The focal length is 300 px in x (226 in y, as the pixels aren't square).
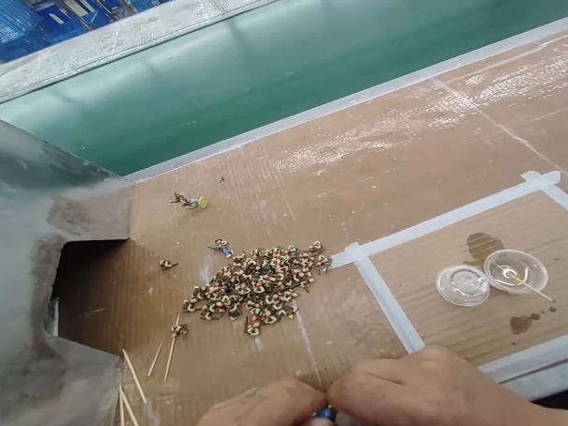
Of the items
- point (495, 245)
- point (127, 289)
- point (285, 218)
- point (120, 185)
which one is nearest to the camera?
point (495, 245)

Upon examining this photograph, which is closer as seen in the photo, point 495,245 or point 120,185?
point 495,245

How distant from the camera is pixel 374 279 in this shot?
0.267 metres

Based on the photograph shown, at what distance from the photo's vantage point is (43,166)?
0.348m

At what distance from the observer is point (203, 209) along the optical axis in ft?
1.275

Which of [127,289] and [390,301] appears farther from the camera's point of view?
[127,289]

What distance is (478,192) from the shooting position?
0.270 meters

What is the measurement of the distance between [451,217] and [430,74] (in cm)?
28.3

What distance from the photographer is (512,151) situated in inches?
10.71

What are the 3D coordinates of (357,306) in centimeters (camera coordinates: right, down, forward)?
(6.4, 10.5, 26.7)

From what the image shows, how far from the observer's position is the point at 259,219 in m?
0.348

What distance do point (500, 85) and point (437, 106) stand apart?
0.084 meters

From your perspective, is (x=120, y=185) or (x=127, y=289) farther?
(x=120, y=185)

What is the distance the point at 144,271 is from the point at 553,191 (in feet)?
1.417

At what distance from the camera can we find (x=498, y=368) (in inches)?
8.28

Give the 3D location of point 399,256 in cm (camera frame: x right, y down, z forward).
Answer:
(10.3, 5.1, 26.6)

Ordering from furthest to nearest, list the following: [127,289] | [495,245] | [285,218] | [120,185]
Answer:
[120,185]
[127,289]
[285,218]
[495,245]

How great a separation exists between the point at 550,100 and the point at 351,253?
0.319 m

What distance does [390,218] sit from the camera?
11.45 inches

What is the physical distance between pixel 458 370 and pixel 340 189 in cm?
21.6

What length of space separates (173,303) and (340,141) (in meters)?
0.295

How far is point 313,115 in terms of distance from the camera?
40.1 cm

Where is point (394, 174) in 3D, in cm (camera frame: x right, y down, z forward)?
(12.1, -5.4, 31.0)
